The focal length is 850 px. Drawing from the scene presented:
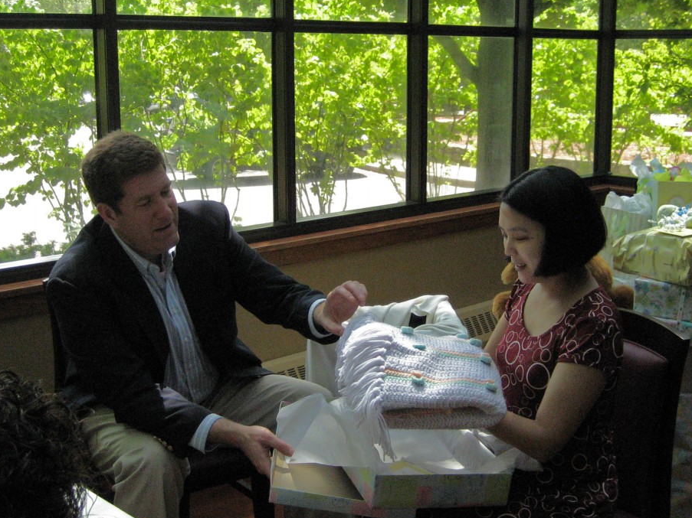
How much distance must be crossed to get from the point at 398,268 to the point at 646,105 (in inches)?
73.1

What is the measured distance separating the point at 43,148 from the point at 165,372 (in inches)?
40.6

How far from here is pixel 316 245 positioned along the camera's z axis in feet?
11.4

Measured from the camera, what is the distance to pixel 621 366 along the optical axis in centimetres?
175

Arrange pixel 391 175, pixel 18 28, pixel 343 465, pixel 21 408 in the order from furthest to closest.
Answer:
pixel 391 175
pixel 18 28
pixel 343 465
pixel 21 408

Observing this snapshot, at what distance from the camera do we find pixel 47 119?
2813mm

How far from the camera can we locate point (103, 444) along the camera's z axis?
2081 mm

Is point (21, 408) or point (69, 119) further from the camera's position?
point (69, 119)

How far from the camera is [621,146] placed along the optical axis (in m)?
4.81

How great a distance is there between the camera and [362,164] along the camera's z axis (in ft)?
12.5

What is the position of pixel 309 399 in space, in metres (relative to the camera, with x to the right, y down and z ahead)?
(-0.08, 0.30, 1.78)

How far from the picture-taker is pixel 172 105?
312 cm

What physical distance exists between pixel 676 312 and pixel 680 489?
1.57 ft

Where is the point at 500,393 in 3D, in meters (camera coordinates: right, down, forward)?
(0.28, 0.25, 1.55)

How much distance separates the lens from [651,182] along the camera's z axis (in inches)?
113

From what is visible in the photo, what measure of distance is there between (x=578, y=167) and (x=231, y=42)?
7.80 feet

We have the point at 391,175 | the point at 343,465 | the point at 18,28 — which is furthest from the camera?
the point at 391,175

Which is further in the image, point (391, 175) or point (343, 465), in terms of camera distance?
point (391, 175)

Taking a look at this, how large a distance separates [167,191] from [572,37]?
3097 mm

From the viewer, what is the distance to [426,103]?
13.0 ft

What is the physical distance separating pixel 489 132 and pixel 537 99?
0.38 m

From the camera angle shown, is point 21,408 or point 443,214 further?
point 443,214

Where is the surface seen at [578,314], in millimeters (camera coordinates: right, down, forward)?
(473, 112, 1719)
